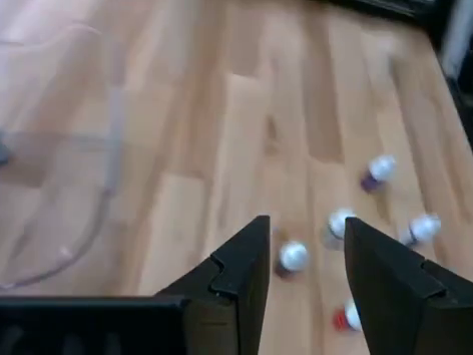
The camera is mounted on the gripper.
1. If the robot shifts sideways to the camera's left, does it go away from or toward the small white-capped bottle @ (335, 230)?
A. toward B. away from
B. away from
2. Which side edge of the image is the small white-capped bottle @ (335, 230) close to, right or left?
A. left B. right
B. right
